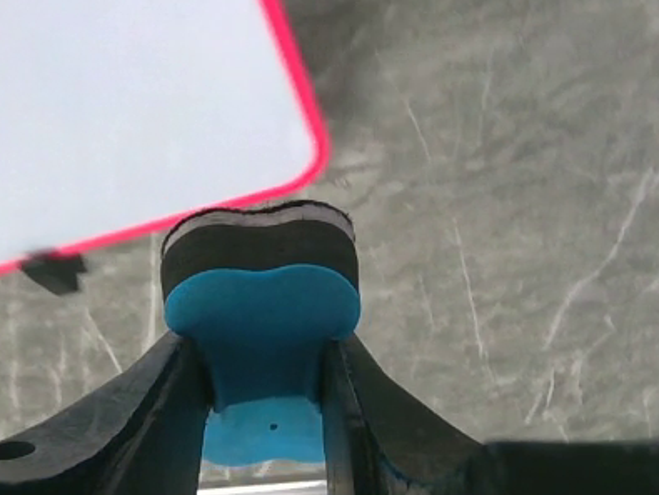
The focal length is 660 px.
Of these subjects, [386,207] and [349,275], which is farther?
[386,207]

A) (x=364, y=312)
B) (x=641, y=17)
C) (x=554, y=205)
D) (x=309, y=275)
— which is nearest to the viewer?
(x=309, y=275)

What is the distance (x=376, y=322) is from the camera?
1.180 feet

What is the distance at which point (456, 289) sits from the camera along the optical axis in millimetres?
347

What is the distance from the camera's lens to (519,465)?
0.113 feet

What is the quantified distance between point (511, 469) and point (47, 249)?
0.278 meters

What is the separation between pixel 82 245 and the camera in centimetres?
28.0

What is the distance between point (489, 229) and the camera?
12.97 inches

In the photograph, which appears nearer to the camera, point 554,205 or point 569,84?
point 569,84

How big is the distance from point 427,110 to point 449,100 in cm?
1.0

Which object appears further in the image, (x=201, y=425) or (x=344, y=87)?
(x=344, y=87)

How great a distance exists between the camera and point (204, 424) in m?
0.132

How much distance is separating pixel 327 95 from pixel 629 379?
0.234 meters

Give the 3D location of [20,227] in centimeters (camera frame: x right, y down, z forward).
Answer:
(-12.8, -0.8, 26.4)

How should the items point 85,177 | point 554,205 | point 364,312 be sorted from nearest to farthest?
point 85,177 → point 554,205 → point 364,312

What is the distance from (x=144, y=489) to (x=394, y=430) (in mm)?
32

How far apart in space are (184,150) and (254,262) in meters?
0.145

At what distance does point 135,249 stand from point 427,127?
0.161 m

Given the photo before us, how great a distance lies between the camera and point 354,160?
31.3 centimetres

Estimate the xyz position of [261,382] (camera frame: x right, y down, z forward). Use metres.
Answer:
(-0.014, 0.027, 0.132)

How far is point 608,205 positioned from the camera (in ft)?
1.056

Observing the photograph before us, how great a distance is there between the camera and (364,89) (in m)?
0.295

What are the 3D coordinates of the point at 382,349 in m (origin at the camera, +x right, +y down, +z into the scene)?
(0.029, 0.057, 0.369)
